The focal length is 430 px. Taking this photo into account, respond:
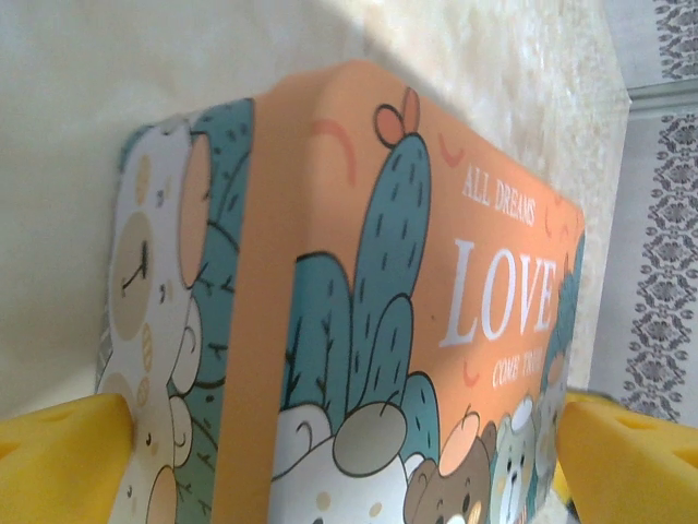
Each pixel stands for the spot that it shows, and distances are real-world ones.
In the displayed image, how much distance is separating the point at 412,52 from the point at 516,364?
0.149 metres

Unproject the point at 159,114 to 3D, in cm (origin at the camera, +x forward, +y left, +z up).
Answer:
(11.5, 4.9, 4.1)

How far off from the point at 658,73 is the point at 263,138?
2.552 ft

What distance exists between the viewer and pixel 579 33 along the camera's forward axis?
0.403 m

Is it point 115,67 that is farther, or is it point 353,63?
point 115,67

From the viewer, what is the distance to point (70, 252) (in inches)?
4.04

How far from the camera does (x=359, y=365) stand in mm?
70

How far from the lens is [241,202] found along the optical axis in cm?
7.0

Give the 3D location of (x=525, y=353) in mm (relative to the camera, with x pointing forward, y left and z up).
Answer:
(136, -58, -28)

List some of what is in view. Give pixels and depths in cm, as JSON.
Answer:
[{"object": "tin", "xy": [416, 284], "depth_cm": 8.1}]

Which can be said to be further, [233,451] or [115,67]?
[115,67]

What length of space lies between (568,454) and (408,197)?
66mm

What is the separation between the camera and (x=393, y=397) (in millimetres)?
79

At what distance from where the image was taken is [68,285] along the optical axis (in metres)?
0.103

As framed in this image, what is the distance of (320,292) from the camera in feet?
0.204

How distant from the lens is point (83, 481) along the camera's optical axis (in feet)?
0.256

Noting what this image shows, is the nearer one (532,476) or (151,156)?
(151,156)

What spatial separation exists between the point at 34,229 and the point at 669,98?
828mm
